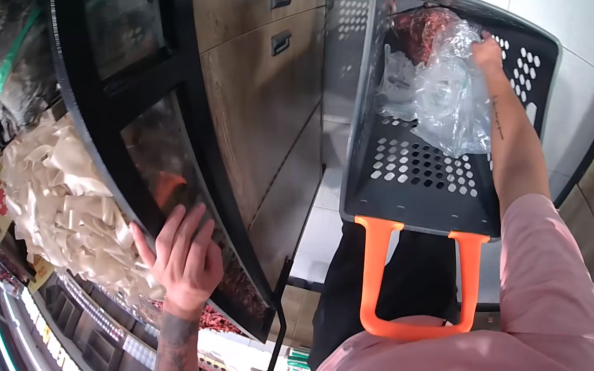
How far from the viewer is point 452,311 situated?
40.8 cm

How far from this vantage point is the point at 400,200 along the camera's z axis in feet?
1.70

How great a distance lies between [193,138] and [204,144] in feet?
0.07

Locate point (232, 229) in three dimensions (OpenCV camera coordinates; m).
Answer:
(-0.122, 0.082, 0.458)

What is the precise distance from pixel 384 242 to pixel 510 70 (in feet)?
1.70

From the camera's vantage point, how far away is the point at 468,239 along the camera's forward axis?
43.0 centimetres

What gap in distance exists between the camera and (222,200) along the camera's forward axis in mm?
406

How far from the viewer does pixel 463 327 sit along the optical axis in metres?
0.34

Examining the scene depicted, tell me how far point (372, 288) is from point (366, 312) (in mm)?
47

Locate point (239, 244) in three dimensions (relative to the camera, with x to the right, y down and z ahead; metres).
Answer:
(-0.119, 0.119, 0.497)

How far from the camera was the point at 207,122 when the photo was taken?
31.4 cm

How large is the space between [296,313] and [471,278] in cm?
215.2

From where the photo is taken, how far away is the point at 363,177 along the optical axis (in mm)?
568

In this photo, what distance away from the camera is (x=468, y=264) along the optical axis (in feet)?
1.30

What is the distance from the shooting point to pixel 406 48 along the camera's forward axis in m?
0.65

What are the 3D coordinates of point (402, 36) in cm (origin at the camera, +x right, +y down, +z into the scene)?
(31.0, -46.5, 62.9)
